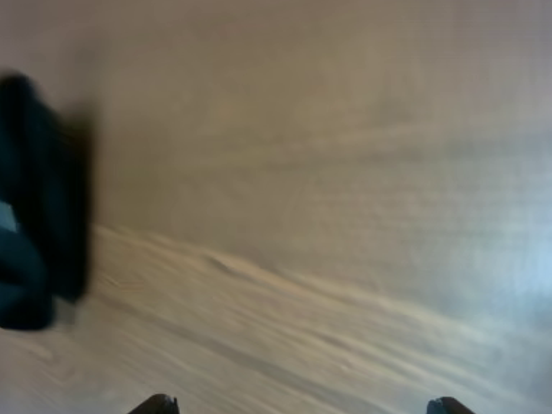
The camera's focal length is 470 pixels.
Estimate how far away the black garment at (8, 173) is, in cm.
45.1
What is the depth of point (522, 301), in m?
0.26
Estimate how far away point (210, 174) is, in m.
0.40
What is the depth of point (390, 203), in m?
0.30
